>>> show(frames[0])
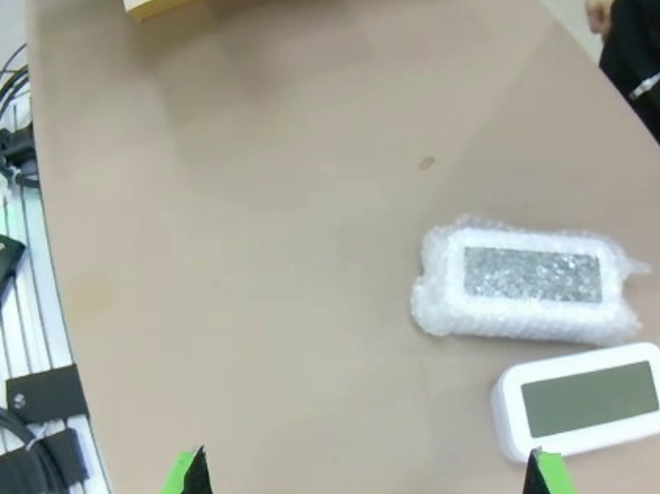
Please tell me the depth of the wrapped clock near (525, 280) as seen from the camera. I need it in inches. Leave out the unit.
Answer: 16.1
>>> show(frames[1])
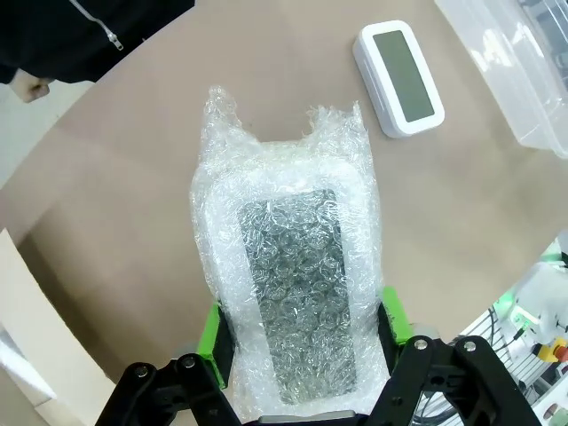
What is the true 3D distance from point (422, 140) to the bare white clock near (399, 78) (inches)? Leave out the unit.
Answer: 3.7
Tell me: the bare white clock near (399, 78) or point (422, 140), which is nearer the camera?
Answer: bare white clock near (399, 78)
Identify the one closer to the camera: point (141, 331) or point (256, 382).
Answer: point (256, 382)
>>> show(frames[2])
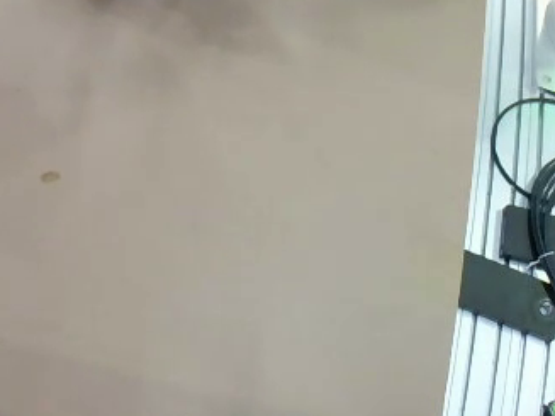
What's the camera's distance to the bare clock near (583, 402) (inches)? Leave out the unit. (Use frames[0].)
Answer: 14.7
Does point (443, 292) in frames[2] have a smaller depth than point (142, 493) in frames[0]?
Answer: no
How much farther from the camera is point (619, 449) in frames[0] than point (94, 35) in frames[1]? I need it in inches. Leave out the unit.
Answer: 2.7
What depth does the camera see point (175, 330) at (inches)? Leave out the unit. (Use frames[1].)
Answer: 15.8
